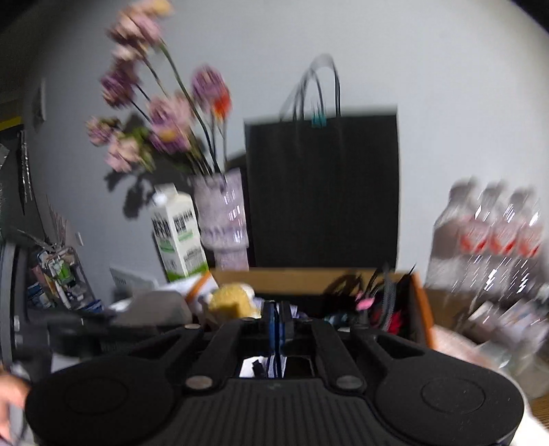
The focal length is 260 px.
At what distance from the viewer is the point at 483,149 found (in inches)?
11.80

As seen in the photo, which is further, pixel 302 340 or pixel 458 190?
pixel 458 190

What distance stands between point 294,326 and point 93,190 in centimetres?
116.5

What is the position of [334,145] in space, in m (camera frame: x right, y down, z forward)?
(0.083, -0.145, 0.339)

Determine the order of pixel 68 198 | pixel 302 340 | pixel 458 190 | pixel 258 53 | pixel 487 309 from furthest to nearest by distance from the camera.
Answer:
1. pixel 68 198
2. pixel 258 53
3. pixel 458 190
4. pixel 487 309
5. pixel 302 340

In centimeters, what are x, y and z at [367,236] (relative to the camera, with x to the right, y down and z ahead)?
(13.4, -1.5, 36.0)

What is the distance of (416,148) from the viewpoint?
1.188 ft

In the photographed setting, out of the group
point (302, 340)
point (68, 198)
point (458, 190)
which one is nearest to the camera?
point (302, 340)

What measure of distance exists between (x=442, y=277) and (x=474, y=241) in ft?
0.391

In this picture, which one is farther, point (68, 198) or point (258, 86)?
point (68, 198)

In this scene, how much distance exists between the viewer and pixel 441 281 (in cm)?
43.3

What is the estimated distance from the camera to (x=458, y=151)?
326 millimetres

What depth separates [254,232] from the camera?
0.447 metres

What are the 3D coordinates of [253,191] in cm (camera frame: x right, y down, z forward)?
(-3.9, -9.2, 42.1)

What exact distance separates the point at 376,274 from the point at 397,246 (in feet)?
0.184

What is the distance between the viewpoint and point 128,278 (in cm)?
100.3

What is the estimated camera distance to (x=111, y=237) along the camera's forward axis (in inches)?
37.79

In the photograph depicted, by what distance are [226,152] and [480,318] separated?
577mm

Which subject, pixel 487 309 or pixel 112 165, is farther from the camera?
pixel 112 165

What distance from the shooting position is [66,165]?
3.153 feet

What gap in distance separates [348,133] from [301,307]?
256 mm

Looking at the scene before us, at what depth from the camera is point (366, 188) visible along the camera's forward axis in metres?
0.334

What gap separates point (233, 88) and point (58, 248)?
1.671 meters
